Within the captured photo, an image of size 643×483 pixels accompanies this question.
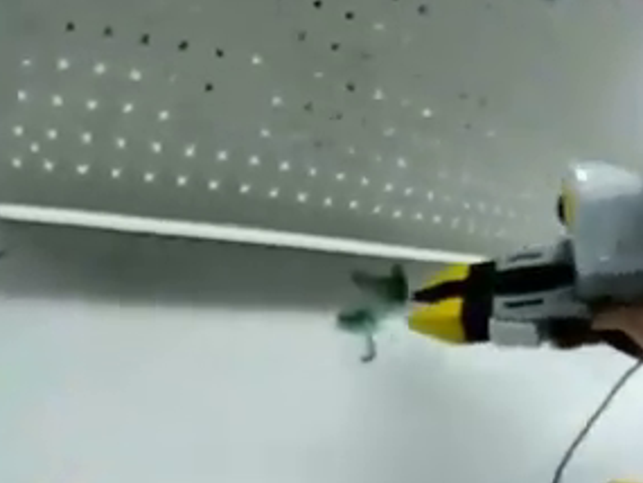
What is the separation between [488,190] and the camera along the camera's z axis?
47.3 cm

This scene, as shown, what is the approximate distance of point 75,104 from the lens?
285 mm

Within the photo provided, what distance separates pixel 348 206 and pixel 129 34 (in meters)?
0.24

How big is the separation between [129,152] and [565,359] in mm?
461

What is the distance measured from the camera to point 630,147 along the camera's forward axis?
50.9cm

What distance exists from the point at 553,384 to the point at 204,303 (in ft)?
1.09

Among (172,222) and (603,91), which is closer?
(172,222)

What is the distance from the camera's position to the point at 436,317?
315 millimetres

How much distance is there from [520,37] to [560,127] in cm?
13.0

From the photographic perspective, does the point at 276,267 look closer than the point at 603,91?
Yes

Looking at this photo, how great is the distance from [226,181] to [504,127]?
0.852ft

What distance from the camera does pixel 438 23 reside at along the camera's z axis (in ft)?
1.10

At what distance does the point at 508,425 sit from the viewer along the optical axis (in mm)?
345

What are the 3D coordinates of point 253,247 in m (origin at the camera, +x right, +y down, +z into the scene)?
(-0.058, 0.005, 0.406)

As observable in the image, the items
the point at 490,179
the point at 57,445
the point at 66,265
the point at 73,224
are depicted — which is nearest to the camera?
the point at 57,445

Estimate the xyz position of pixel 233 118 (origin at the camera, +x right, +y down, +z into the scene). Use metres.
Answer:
(-0.064, -0.089, 0.336)

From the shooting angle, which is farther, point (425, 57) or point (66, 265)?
point (425, 57)

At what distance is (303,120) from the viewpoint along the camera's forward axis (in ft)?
1.17

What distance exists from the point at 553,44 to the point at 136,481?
1.516 feet

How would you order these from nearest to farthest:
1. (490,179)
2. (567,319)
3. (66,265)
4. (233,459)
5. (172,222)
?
(233,459), (567,319), (66,265), (172,222), (490,179)

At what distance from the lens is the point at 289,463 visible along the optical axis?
25.5cm

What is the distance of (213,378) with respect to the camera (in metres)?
0.28

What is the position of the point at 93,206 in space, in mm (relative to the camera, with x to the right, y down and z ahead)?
(-175, -29, 339)
